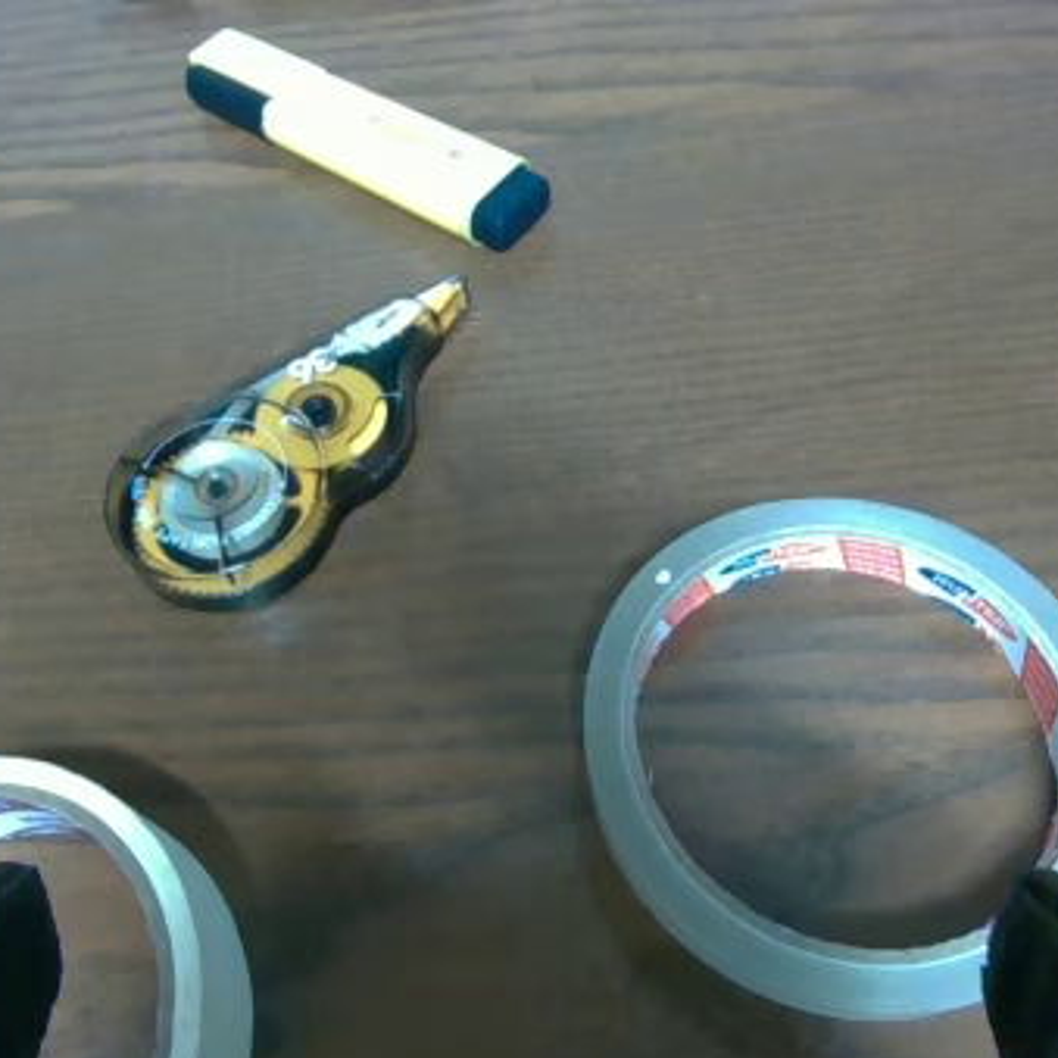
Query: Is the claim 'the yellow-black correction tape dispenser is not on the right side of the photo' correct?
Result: yes
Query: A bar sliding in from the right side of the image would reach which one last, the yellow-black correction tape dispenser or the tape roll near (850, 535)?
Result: the yellow-black correction tape dispenser
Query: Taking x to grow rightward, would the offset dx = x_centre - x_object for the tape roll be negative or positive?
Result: negative
